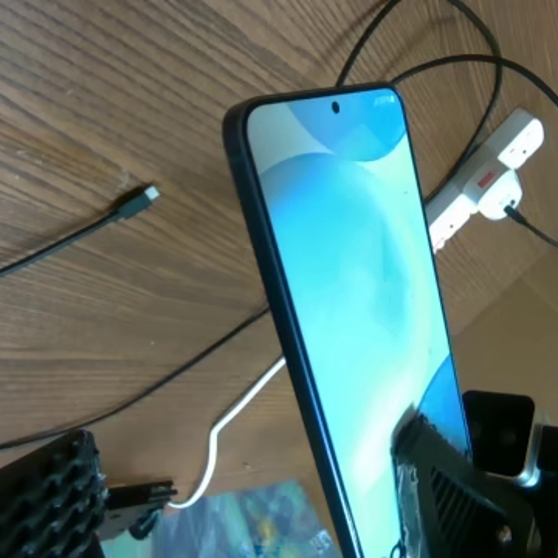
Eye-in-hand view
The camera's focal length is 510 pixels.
[INFO] the white adapter sideways distance from gripper: 14 cm to the right.
[INFO] the white adapter forward distance from tips along the approach axis: 41 cm.
